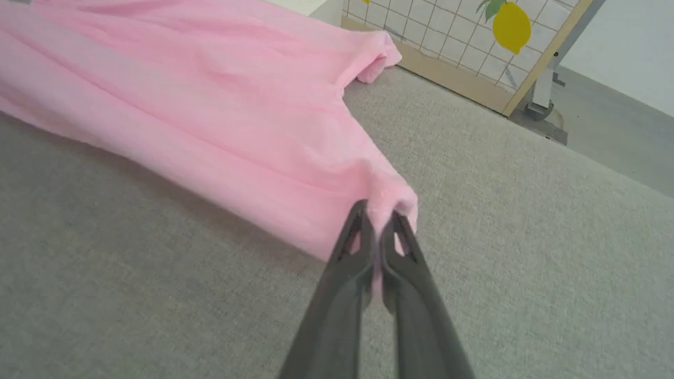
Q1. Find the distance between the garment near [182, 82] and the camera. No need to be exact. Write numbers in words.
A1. eight inches

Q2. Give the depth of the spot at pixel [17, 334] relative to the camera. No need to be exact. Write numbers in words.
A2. seven inches

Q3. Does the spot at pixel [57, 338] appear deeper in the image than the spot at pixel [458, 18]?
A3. no

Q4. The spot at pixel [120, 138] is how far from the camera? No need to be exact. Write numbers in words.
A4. eight inches

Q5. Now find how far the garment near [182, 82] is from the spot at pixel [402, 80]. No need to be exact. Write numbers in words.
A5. seven inches

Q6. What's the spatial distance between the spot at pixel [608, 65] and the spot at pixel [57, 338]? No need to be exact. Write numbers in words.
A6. forty-one inches

